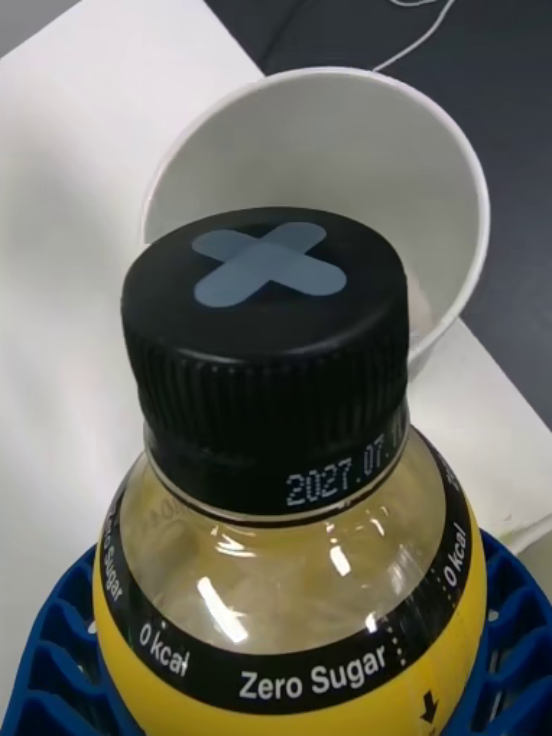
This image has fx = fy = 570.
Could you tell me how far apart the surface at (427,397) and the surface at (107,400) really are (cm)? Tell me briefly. Roughly 31.9 centimeters.
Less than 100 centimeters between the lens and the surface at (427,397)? yes
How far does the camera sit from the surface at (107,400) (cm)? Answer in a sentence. It's about 59.2 centimeters away.
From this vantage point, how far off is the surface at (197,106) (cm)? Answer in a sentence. I'd estimate 64.5 centimeters.
